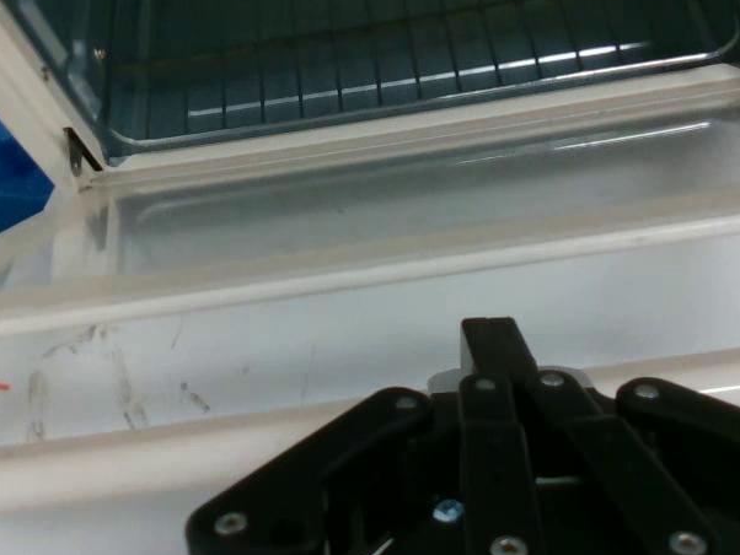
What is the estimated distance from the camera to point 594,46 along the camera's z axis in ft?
1.518

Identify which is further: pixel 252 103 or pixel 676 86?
pixel 252 103

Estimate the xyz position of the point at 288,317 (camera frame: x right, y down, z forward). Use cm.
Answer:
(-4.9, 2.4, 44.2)

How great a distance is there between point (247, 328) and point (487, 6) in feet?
0.845

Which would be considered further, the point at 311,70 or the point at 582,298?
the point at 311,70

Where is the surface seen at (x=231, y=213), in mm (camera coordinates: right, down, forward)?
(-90, -42, 484)

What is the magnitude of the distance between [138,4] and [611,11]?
31.8cm

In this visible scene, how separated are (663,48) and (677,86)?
34 millimetres

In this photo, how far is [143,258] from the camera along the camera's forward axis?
0.475 m

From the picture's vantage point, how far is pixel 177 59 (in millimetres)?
498

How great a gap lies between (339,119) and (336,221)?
0.064 metres

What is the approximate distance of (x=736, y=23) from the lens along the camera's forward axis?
43.5 centimetres

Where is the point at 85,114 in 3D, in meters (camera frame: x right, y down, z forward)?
(-0.164, -0.094, 0.431)

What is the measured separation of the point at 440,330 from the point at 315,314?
75mm

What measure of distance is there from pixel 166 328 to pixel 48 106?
0.141 metres

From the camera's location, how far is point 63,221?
465 mm

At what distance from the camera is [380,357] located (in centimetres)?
42.2

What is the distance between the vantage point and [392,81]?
0.479 m

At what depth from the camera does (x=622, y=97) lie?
17.08 inches

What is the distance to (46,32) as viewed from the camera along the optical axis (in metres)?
0.392
